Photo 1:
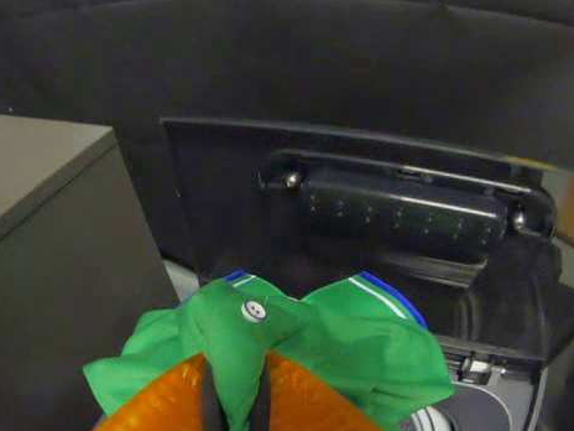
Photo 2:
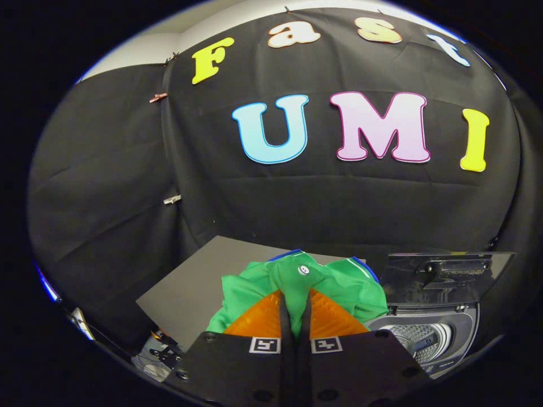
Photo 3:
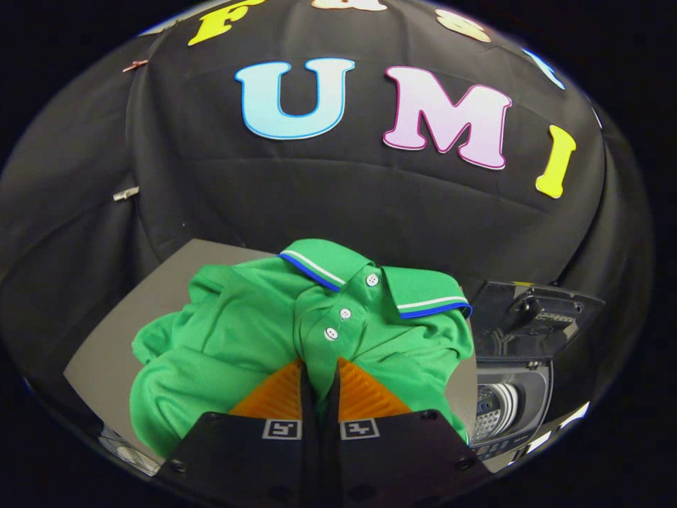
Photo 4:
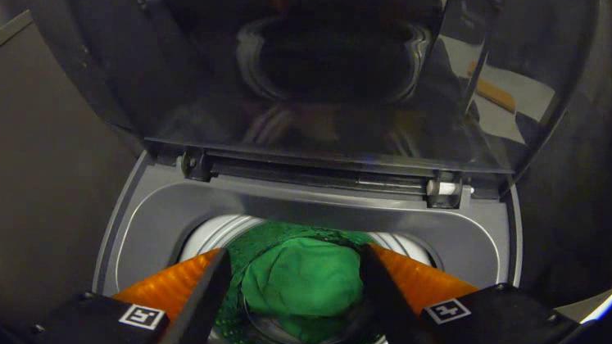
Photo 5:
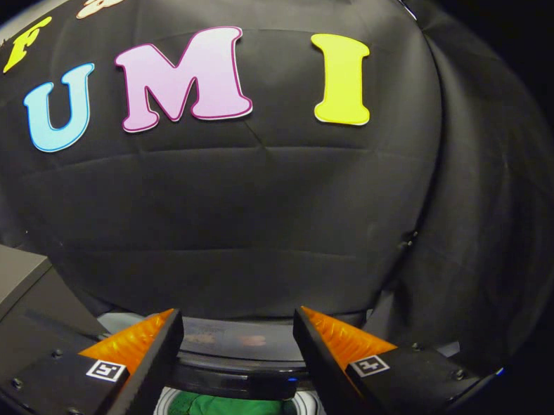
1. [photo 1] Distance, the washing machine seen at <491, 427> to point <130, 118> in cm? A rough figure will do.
88 centimetres.
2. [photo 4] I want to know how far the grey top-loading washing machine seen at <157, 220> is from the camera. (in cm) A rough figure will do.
27 centimetres.
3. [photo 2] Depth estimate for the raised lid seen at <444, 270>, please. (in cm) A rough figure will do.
22 centimetres.
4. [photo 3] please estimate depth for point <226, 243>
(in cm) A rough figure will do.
77 centimetres.
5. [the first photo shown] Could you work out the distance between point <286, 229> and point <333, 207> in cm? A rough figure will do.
7 centimetres.
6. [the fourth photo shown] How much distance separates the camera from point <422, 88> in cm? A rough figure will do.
14 centimetres.
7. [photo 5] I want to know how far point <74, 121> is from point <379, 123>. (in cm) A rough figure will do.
86 centimetres.
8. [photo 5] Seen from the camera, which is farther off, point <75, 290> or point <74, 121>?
Point <75, 290>.
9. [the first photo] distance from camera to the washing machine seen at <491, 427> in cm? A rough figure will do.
30 centimetres.
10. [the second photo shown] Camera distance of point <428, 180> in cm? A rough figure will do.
51 centimetres.
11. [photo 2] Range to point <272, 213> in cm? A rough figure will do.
85 centimetres.
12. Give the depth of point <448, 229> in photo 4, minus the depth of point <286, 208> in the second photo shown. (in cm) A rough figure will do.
-60 centimetres.
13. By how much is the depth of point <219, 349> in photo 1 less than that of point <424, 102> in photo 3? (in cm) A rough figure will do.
30 centimetres.
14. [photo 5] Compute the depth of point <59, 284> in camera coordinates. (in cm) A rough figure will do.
17 centimetres.
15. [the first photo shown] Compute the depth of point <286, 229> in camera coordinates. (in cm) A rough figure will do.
33 centimetres.
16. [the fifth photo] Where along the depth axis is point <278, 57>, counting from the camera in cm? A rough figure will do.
45 centimetres.
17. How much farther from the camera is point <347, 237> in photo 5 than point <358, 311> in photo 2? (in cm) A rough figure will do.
62 centimetres.
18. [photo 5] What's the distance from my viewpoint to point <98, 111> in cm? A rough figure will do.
43 centimetres.
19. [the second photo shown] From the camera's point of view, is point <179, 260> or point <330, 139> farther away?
Point <179, 260>.
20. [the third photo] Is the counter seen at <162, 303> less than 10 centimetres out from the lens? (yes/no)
No.
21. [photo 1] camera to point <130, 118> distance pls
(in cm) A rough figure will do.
81 centimetres.
